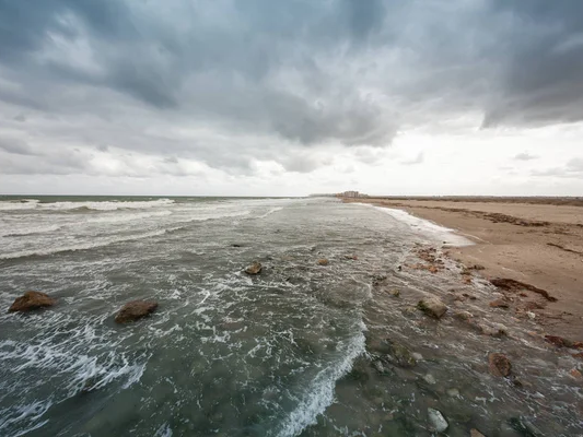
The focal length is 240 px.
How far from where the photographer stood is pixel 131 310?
7389mm

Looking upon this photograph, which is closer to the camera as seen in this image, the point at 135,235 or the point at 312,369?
the point at 312,369

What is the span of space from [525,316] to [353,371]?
5.76m

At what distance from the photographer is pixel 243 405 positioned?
4.19 meters

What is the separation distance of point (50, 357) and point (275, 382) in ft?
17.5

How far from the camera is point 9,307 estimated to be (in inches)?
308

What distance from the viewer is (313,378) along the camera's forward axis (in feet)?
15.6

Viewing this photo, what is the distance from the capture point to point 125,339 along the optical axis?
20.6 feet

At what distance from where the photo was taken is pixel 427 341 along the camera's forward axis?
576 centimetres

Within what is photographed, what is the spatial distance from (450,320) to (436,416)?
3538mm

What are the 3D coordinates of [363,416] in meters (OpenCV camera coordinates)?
(1.19, 3.28, 3.88)

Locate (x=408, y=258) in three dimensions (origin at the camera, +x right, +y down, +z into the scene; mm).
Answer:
(6318, 2199, 12696)

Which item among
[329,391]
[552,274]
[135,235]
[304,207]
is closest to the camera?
[329,391]

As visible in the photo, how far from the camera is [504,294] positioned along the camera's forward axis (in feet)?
26.9

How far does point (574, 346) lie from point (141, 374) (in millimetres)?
9647

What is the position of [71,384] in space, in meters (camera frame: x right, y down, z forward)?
(-4.39, 3.34, 4.87)

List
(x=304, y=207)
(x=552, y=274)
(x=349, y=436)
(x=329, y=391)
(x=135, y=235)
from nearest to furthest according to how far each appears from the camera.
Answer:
1. (x=349, y=436)
2. (x=329, y=391)
3. (x=552, y=274)
4. (x=135, y=235)
5. (x=304, y=207)

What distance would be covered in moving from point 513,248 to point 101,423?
19054 millimetres

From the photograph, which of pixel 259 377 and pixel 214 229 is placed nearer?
pixel 259 377

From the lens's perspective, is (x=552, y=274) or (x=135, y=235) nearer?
(x=552, y=274)

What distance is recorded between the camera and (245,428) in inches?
149

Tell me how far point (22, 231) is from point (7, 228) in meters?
2.69

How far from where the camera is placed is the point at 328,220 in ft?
105
